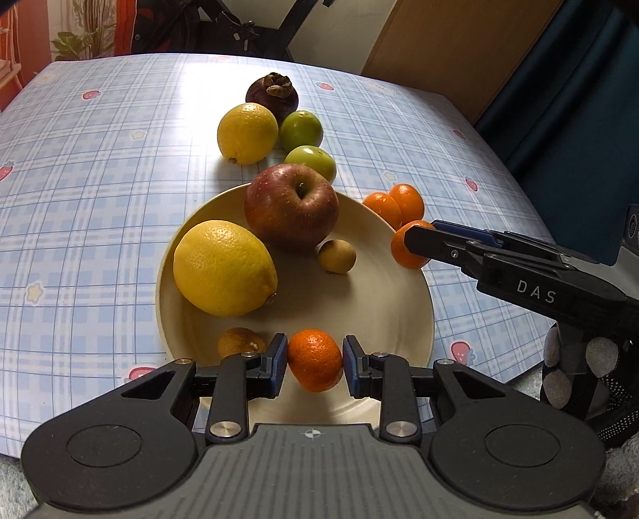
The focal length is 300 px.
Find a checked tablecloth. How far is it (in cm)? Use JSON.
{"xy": [80, 160], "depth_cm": 21.5}
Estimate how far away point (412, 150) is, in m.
0.381
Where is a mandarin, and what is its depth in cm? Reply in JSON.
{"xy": [314, 365], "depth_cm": 13.5}
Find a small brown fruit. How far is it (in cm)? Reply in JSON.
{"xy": [239, 342], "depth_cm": 16.4}
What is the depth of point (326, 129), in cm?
34.2
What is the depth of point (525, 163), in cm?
53.2
